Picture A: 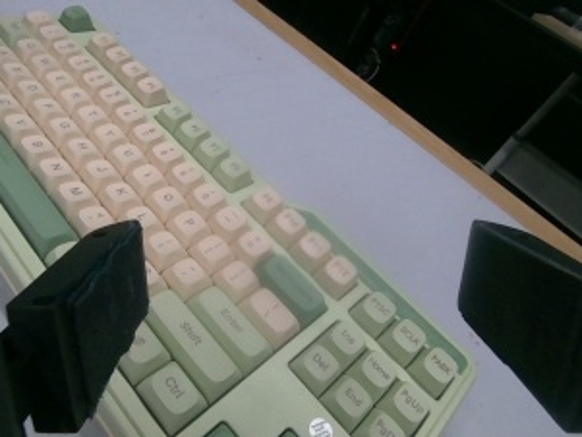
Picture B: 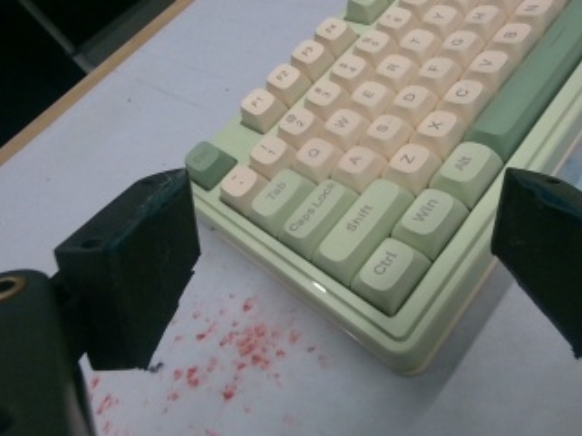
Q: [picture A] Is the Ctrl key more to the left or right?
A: Left.
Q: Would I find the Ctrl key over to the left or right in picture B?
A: Right.
